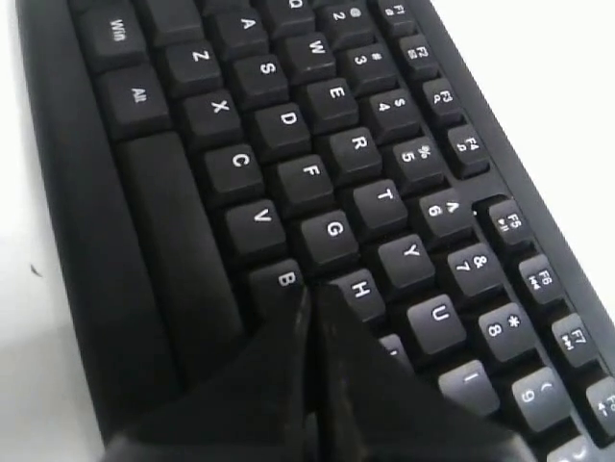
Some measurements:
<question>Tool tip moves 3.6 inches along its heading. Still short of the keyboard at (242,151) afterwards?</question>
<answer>No.</answer>
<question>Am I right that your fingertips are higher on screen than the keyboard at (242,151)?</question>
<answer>No.</answer>
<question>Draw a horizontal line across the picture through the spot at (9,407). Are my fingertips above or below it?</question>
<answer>Above.</answer>
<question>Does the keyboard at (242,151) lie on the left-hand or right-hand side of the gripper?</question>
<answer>Left.</answer>
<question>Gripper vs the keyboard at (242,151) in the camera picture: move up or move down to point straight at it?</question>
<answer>Up.</answer>
